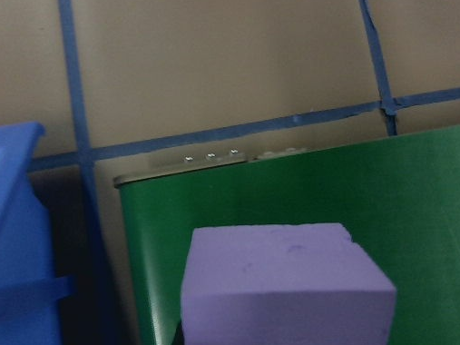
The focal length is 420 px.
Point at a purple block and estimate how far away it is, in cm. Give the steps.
Location: (287, 304)
Opposite edges: (182, 315), (392, 315)
Span in pixels = 392 - 182 = 210 px
True span: about 5.7 cm
Depth = focal length * true span / span in pixels = 420 * 5.7 / 210 = 11.4 cm
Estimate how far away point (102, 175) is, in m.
0.315
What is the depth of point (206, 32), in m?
0.339
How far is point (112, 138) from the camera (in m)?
0.321
